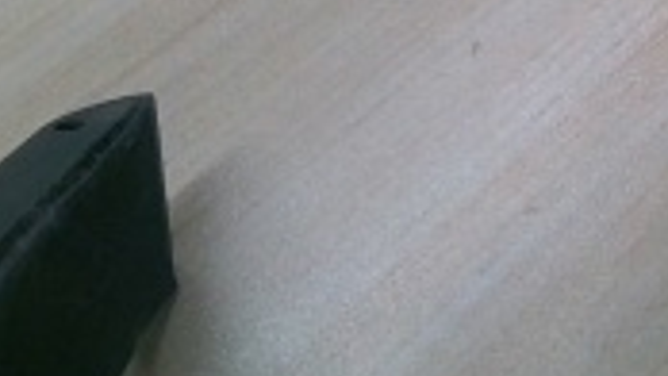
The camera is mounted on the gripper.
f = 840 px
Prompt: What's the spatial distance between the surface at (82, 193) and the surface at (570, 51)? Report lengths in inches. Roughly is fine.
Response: approx. 3in

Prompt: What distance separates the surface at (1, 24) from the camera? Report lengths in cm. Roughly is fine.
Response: approx. 12cm

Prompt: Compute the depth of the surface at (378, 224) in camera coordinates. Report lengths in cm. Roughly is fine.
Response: approx. 11cm

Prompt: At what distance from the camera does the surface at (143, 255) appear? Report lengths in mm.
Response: approx. 88mm

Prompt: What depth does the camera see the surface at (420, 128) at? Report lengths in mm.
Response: approx. 114mm

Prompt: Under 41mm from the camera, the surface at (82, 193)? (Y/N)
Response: N

